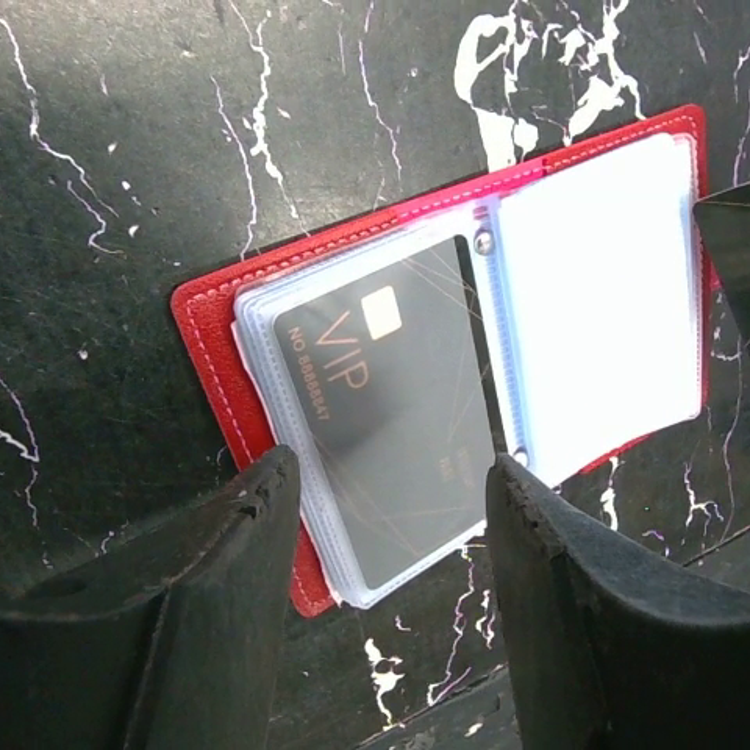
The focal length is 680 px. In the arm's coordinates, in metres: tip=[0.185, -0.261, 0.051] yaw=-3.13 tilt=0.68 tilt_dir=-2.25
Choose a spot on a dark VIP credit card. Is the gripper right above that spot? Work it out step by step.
Dark VIP credit card: at (383, 399)
Spot straight below the gripper: (352, 426)
Offset right in the image ≈ 0.009 m
Offset up in the image ≈ 0.005 m
Image right, in the arm's axes = (cos(yaw), sin(yaw)) = (cos(-3.13), sin(-3.13)) = (-1.000, -0.012)
Image up, in the arm's axes = (-sin(yaw), cos(yaw)) = (0.012, -1.000)
Move = offset right × image right + offset up × image up = 0.009 × (-1.000, -0.012) + 0.005 × (0.012, -1.000) = (-0.009, -0.005) m
Goal = tip + move = (0.185, -0.261) + (-0.009, -0.005) = (0.176, -0.266) m
Distance to move = √((-0.009)² + (-0.005)²) = 0.010 m
Lined up (within 0.02 m)? 0.010 < 0.02, so yes
